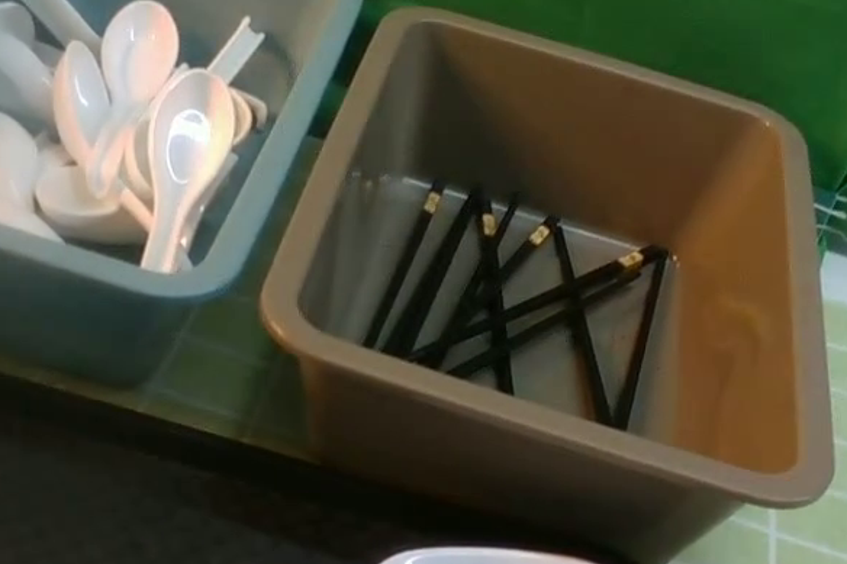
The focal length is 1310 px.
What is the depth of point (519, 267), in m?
0.706
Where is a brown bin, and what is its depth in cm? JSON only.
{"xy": [485, 108], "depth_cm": 70.6}
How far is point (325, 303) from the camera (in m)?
0.602
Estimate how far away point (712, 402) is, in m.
0.604
